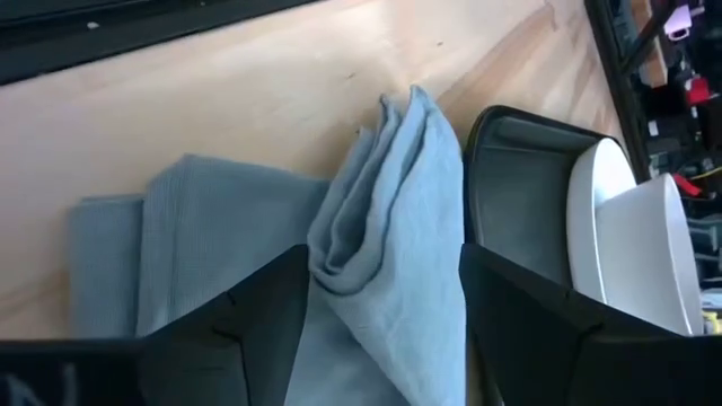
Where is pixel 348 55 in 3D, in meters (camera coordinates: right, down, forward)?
(-0.005, -0.072, 0.180)

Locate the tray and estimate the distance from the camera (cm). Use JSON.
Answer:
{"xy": [513, 186], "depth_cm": 27.0}

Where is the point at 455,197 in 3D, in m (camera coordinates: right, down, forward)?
(0.046, -0.002, 0.174)

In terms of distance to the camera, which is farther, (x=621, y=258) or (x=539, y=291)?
(x=621, y=258)

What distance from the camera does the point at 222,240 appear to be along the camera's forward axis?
11.3 cm

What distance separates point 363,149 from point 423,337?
0.071 m

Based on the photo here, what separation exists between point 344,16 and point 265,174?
0.105 m

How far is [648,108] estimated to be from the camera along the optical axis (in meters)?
0.645

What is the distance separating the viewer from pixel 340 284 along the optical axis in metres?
0.105

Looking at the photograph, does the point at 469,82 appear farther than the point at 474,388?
Yes

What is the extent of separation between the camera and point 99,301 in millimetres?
93

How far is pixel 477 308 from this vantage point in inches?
3.78

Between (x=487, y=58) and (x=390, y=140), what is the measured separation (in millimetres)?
195

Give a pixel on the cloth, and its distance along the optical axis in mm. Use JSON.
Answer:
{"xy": [372, 237], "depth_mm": 114}

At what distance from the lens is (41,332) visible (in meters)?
0.089

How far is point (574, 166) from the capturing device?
0.362 m

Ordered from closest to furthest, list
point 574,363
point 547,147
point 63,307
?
point 574,363, point 63,307, point 547,147

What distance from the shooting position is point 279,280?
7.9 cm
